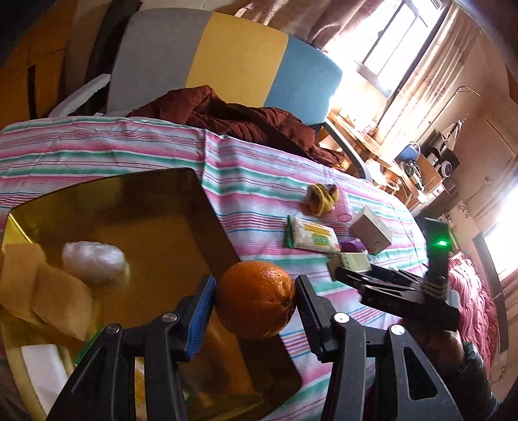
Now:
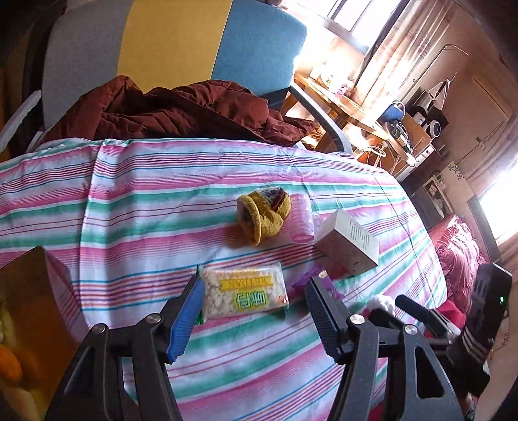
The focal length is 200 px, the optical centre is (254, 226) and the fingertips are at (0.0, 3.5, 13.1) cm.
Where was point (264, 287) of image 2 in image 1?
[327, 235]
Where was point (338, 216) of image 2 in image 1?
[365, 209]
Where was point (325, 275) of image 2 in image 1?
[359, 240]
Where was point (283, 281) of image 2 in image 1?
[335, 237]
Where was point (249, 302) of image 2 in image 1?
[319, 241]
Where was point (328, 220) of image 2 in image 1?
[359, 212]
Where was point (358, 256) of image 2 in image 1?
[378, 237]
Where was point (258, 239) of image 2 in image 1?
[320, 210]
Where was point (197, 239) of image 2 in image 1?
[283, 203]
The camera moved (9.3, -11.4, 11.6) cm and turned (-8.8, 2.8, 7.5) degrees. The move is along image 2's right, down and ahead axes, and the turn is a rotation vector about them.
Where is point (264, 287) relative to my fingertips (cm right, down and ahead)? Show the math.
Match in image 1: (327, 235)
Lens distortion: small
Without the rotation = (327, 235) rotated by (8.8, -2.8, -7.5) degrees = (315, 195)
Shift in y = 195 - 287 = -92 px
Pixels from centre = 195 - 226 = -31 px
Depth = (focal length * move down - pixels from centre * move ahead) / shift = (200 * (-11.4) - (-31) * 11.6) / (-92) = (-2280 - (-359.6)) / (-92) = -1920.4 / (-92) = 20.9 cm
Right of the camera: about 1.1 cm
Down from the camera: about 6.6 cm
Offset = (right, down, depth) - fingertips = (1.1, 6.6, 20.9) - (0.0, 3.5, 13.1) = (1.1, 3.1, 7.8) cm
Would closing now pinch that exact spot? no
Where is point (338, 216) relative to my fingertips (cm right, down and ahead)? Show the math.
Match in image 1: (365, 209)
Lens distortion: too large to triangulate
Depth: about 27.4 cm
Right of the camera: about 12.3 cm
Down from the camera: about -1.5 cm
Offset = (right, down, depth) - fingertips = (12.3, -1.5, 27.4) - (0.0, 3.5, 13.1) = (12.3, -5.0, 14.3) cm
Would closing now pinch that exact spot? no
